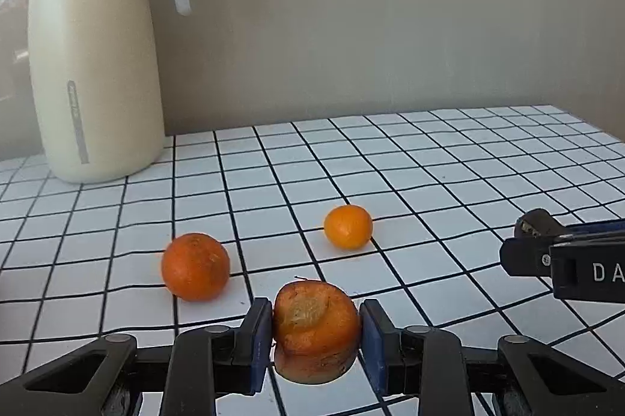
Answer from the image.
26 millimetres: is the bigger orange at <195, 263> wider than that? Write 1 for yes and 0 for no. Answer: 1
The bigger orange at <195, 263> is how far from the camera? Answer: 24.6 centimetres
